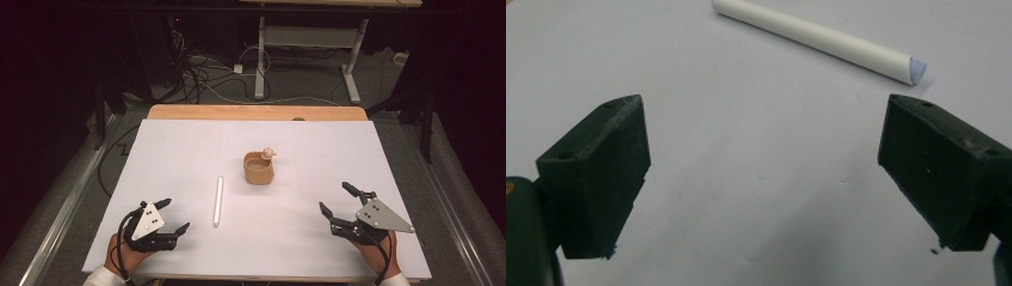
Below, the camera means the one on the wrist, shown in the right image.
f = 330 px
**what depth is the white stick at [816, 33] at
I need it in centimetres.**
18.0 centimetres

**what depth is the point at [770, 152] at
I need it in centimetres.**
15.3 centimetres

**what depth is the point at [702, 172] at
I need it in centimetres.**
15.5 centimetres

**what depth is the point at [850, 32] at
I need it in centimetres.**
18.8 centimetres

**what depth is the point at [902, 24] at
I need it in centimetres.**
18.3 centimetres

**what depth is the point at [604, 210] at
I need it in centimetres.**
7.7 centimetres

